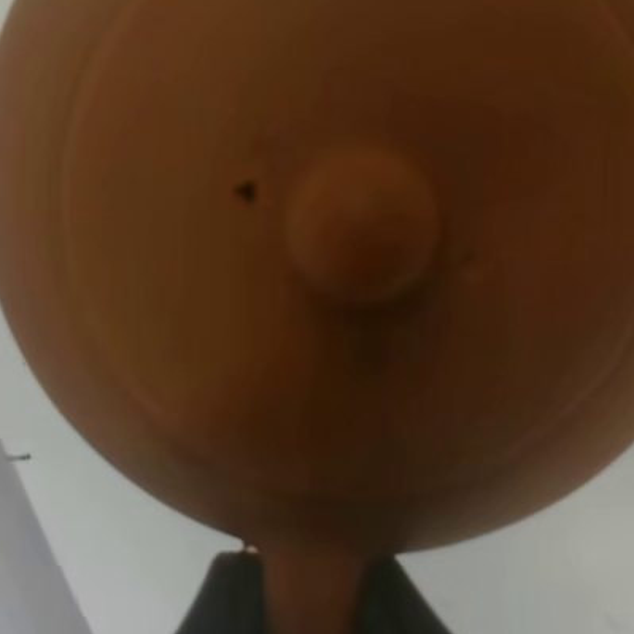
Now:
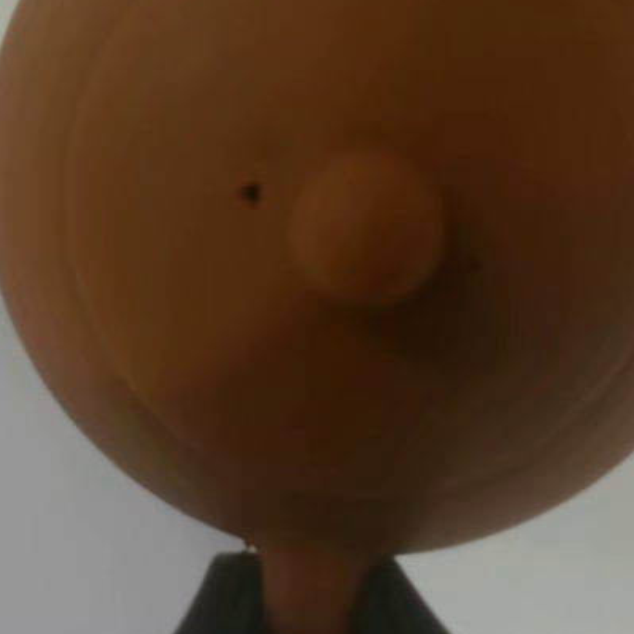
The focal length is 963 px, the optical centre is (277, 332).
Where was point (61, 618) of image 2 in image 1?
out of view
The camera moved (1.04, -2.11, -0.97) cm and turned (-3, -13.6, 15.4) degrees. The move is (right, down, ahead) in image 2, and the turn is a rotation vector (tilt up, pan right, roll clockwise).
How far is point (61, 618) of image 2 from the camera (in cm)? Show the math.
In image 1: out of view, so can't triangulate
Depth by eye ≈ 33.8 cm
